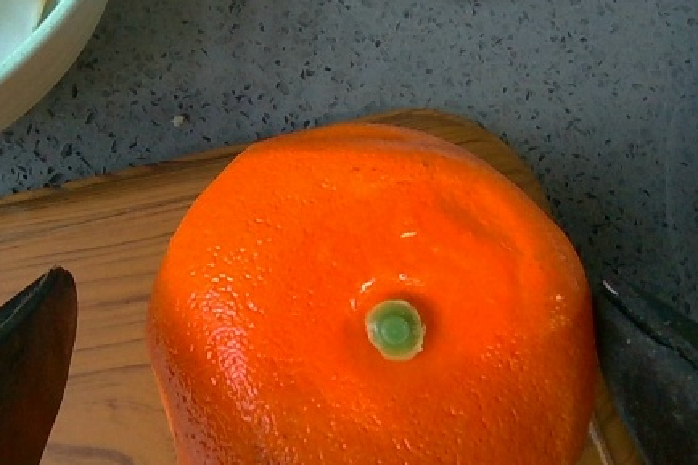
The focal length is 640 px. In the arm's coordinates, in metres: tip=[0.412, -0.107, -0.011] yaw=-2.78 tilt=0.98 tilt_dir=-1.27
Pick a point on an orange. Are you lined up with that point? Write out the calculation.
Orange: at (370, 324)
Going straight down, the gripper lands at: (326, 292)
Gap right in the image: about 0.003 m
Gap up in the image: about -0.007 m
Image right, in the arm's axes = (cos(yaw), sin(yaw)) = (cos(-2.78), sin(-2.78)) = (-0.935, -0.354)
Image up, in the arm's axes = (-sin(yaw), cos(yaw)) = (0.354, -0.935)
Move = gap right * image right + gap up * image up = 0.003 * (-0.935, -0.354) + (-0.007) * (0.354, -0.935) = (-0.005, 0.005) m
Goal = tip + move = (0.412, -0.107) + (-0.005, 0.005) = (0.407, -0.102) m
Length of the move = sqrt((-0.005)^2 + 0.005^2) = 0.007 m
Lined up (within 0.02 m)? 0.007 < 0.02, so yes
